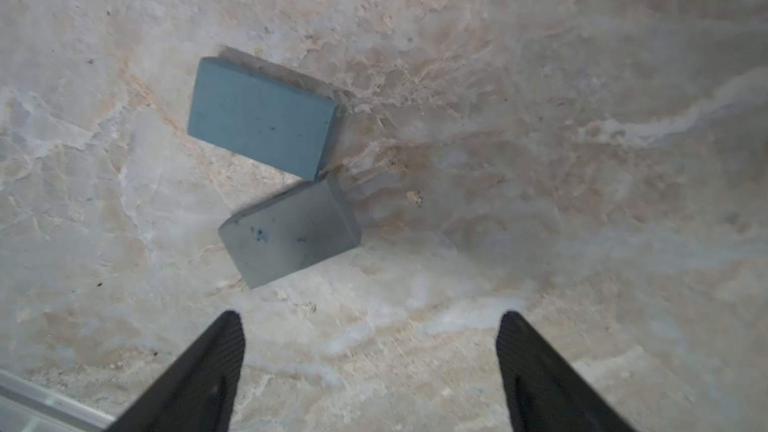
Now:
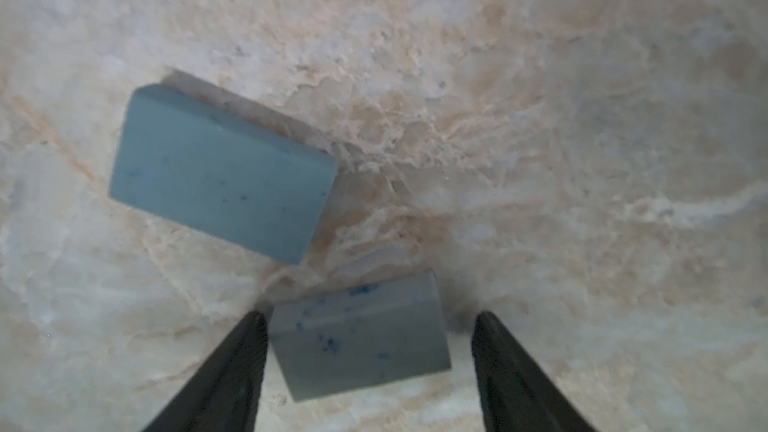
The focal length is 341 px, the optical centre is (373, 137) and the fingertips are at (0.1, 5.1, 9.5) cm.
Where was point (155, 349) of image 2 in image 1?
[219, 261]
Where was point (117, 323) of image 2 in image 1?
[193, 239]
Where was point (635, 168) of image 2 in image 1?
[581, 95]
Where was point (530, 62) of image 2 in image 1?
[476, 15]
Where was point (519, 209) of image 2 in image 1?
[485, 136]
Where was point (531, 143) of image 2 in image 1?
[487, 80]
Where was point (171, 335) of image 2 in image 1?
[230, 249]
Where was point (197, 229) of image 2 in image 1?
[242, 154]
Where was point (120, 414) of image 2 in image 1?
[197, 316]
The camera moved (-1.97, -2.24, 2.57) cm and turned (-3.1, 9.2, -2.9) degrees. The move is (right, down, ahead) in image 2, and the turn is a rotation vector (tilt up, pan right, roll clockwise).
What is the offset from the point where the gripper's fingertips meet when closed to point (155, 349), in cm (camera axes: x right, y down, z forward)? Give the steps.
Same point in image 1: (219, 261)
Lens distortion: small
Corrected for the turn = (219, 261) rotated by (3.1, -9.2, 2.9) degrees = (145, 241)
Disparity in y = 241 - 349 = -108 px
Pixels from centre = 241 - 137 = 104 px
Depth = (focal length · move down - pixels from centre · move ahead) / disparity = (341 · (-2.24) - 104 · 2.57) / (-108) = (-763.84 - 267.28) / (-108) = -1031.12 / (-108) = 9.5 cm
Right of the camera ≈ -6.1 cm
Down from the camera ≈ 5.6 cm
Offset = (right, down, depth) - fingertips = (-6.1, 5.6, 9.5) - (0.1, 5.1, 9.5) = (-6.2, 0.5, 0.0) cm
Would the fingertips close on that exact spot? no
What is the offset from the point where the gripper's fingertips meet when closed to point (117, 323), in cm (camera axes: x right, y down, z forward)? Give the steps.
Same point in image 1: (193, 239)
Lens distortion: small
Corrected for the turn = (193, 239) rotated by (3.1, -9.2, 2.9) degrees = (114, 218)
Disparity in y = 218 - 323 = -105 px
Pixels from centre = 218 - 137 = 81 px
Depth = (focal length · move down - pixels from centre · move ahead) / disparity = (341 · (-2.24) - 81 · 2.57) / (-105) = (-763.84 - 208.17) / (-105) = -972.01 / (-105) = 9.3 cm
Right of the camera ≈ -7.0 cm
Down from the camera ≈ 4.7 cm
Offset = (right, down, depth) - fingertips = (-7.0, 4.7, 9.3) - (0.1, 5.1, 9.5) = (-7.1, -0.4, -0.2) cm
Would the fingertips close on that exact spot? no
